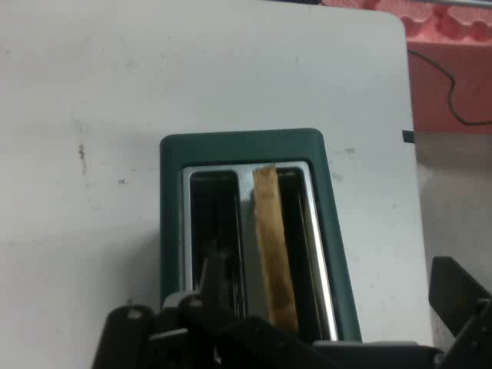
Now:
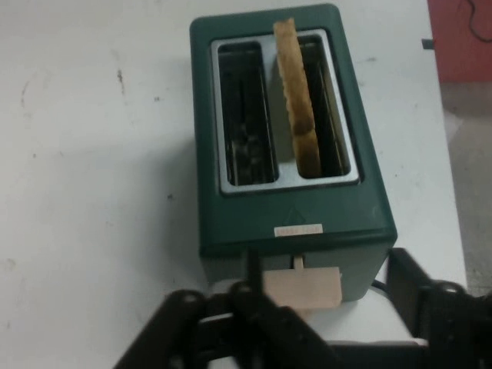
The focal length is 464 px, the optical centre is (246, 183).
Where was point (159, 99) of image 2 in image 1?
[124, 182]
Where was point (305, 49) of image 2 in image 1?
[285, 177]
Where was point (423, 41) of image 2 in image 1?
[404, 132]
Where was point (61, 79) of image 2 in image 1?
[16, 152]
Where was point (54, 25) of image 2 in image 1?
[13, 86]
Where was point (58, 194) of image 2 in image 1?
[3, 293]
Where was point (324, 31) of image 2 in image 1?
[306, 163]
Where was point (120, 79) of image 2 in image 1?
[81, 156]
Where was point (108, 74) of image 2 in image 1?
[70, 148]
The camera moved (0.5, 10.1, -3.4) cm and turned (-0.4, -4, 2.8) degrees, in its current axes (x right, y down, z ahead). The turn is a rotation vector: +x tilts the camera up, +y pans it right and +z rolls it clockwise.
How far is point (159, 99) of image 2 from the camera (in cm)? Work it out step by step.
Same point in image 1: (124, 182)
Lens distortion: small
With the camera's turn undone = (124, 182) rotated by (0.4, 4, -2.8) degrees = (158, 184)
Disparity in y = 184 - 99 = 85 px
Pixels from centre = 184 - 183 = 1 px
Depth = (focal length * move down - pixels from centre * move ahead) / disparity = (464 * 10.1 - 1 * (-3.4)) / 85 = (4686.4 - (-3.4)) / 85 = 4689.8 / 85 = 55.2 cm
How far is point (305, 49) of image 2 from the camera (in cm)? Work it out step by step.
Same point in image 1: (285, 177)
Lens distortion: small
With the camera's turn undone = (285, 177) rotated by (0.4, 4, -2.8) degrees = (317, 171)
Disparity in y = 171 - 49 = 122 px
Pixels from centre = 171 - 183 = -12 px
Depth = (focal length * move down - pixels from centre * move ahead) / disparity = (464 * 10.1 - (-12) * (-3.4)) / 122 = (4686.4 - 40.8) / 122 = 4645.6 / 122 = 38.1 cm
